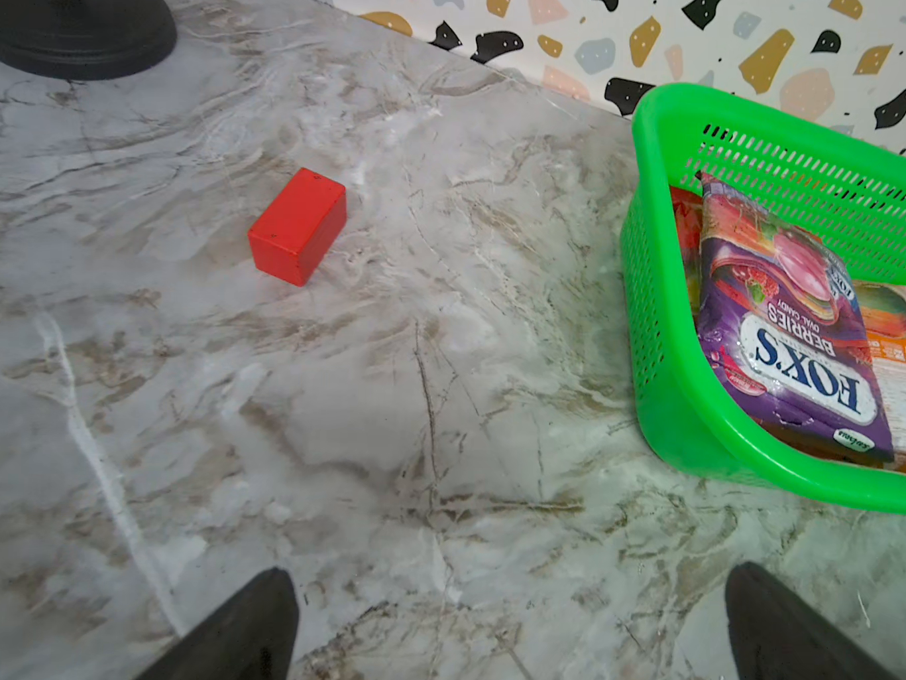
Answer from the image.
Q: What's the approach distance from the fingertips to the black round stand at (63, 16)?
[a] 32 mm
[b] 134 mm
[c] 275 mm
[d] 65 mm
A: [c]
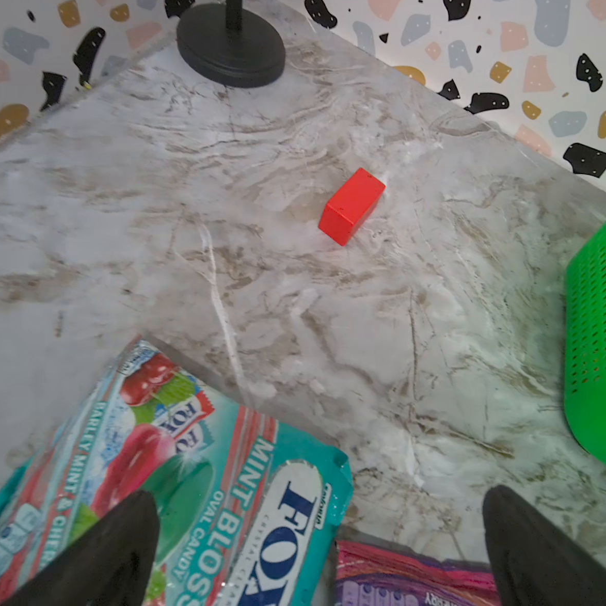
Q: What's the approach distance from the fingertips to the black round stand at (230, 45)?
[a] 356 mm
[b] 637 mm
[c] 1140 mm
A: [a]
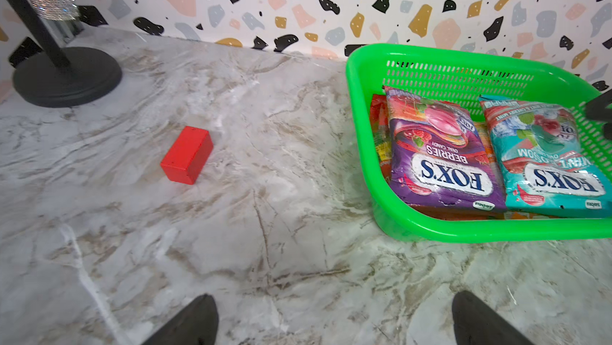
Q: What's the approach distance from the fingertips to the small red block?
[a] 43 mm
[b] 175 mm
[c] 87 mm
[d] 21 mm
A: [b]
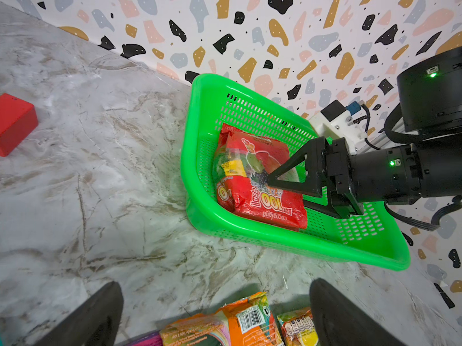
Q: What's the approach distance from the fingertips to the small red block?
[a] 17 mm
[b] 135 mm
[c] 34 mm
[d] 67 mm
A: [b]
